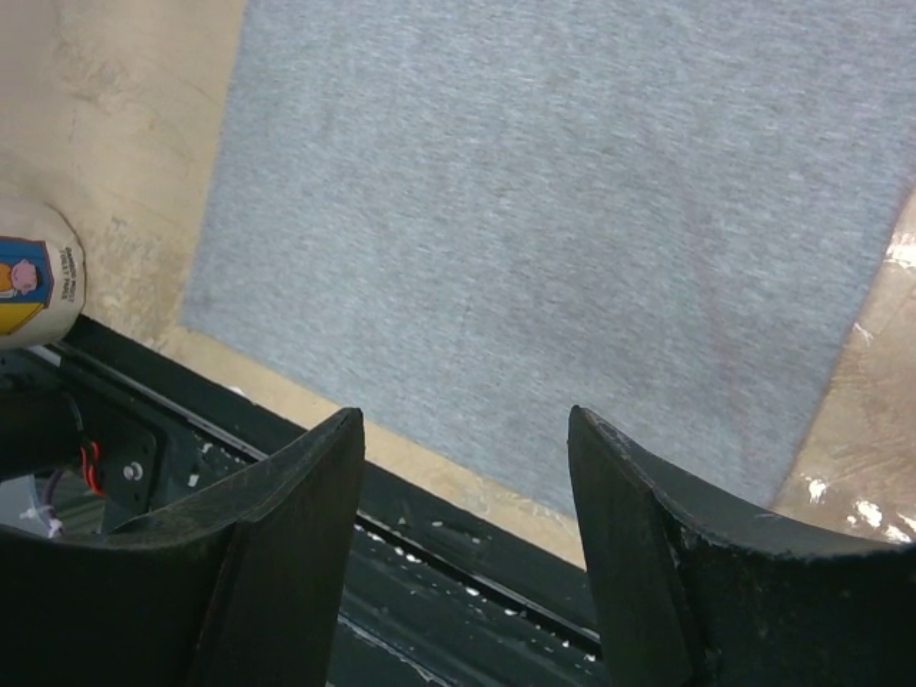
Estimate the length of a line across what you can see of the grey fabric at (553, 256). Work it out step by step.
Actual span ≈ 38.6 cm
Edge pixels: (198, 256), (880, 256)
Span in pixels = 880 - 198 = 682 px
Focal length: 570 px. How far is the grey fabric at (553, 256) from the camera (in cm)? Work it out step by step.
Distance from the camera = focal length × actual span / span in pixels = 570 × 38.6 / 682 = 32.3 cm
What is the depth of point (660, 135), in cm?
25.8
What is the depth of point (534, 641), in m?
0.307
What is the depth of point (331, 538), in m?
0.115
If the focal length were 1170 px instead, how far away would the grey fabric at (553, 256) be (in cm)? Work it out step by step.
Distance from the camera = focal length × actual span / span in pixels = 1170 × 38.6 / 682 = 66.2 cm
